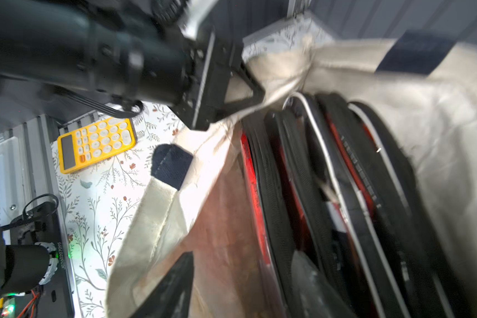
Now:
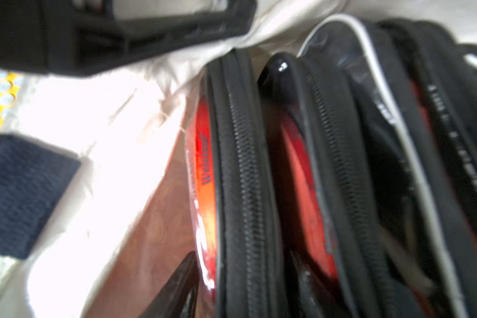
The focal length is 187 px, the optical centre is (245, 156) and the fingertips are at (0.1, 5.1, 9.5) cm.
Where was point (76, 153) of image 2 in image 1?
[192, 153]
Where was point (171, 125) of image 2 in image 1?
[227, 141]
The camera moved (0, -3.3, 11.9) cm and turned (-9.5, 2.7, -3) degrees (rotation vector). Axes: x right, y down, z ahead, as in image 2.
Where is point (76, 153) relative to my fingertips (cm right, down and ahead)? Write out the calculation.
Match in image 1: (192, 153)
Lens distortion: small
Corrected for the turn = (192, 153) rotated by (9.5, -2.7, 3) degrees = (182, 118)
Disparity in x = 182 - 76 = 106 px
Pixels from centre = 182 - 245 = -63 px
Depth = (focal length * move right - pixels from centre * move ahead) / disparity = (187 * 0 - (-63) * 11.9) / 106 = (0 - (-749.7)) / 106 = 749.7 / 106 = 7.1 cm
Right of the camera = (x - centre x) * depth / focal length = (76 - 245) * 7.1 / 187 = -6.4 cm
Down from the camera = (y - centre y) * depth / focal length = (153 - 156) * 7.1 / 187 = -0.1 cm
From the fingertips = (right, down, depth) - fingertips = (-6.4, -0.1, 7.1) - (0.1, 5.1, 9.5) = (-6.5, -5.2, -2.4) cm
Between the fingers? no
